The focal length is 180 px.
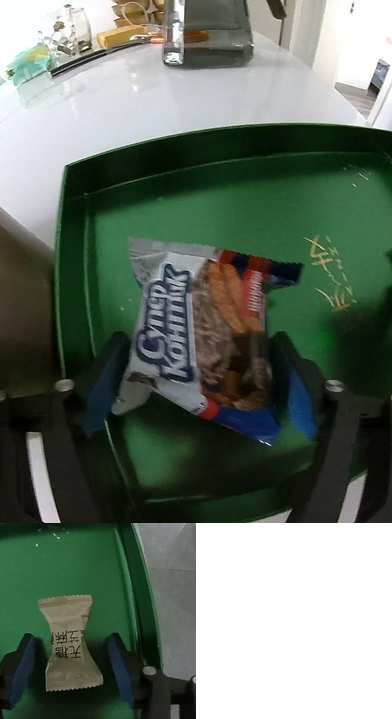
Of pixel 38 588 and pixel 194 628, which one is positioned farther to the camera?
pixel 194 628

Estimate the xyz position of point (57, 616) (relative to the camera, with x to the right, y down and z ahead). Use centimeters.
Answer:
(-2.6, -0.3, 11.3)

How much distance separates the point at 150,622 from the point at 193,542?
1.321 m

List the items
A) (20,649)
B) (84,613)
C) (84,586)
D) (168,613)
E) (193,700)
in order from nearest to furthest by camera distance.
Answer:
(193,700) < (20,649) < (84,613) < (84,586) < (168,613)

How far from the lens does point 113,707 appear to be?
0.124 metres

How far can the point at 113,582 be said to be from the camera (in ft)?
0.460

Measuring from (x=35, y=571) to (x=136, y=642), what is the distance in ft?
0.333

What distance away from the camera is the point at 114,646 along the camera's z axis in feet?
0.362

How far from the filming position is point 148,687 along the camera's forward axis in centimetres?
7.9

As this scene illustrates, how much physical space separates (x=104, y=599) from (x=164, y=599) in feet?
2.977

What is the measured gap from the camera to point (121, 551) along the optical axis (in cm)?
14.5

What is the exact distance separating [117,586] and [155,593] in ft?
2.905

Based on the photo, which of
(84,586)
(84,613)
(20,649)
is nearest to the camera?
(20,649)

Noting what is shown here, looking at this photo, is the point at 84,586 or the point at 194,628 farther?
the point at 194,628

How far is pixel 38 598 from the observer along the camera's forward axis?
133mm

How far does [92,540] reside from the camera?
0.146 metres

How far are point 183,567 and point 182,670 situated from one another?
0.638 m

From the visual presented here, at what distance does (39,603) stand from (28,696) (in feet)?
0.241

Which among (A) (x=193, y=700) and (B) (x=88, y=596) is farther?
(B) (x=88, y=596)

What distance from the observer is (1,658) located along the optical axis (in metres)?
0.121

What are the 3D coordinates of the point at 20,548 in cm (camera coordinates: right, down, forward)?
(-7.1, -6.6, 13.9)

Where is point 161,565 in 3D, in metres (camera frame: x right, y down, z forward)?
(0.404, -0.326, 1.000)

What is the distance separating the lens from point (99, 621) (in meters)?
0.135
